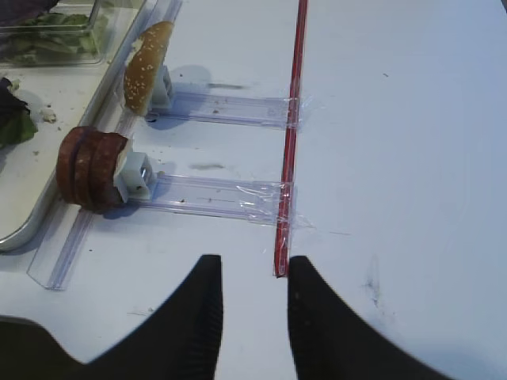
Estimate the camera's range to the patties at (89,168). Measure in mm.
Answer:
Approximately 288 mm.
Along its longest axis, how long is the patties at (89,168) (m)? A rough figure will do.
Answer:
Approximately 0.06 m.
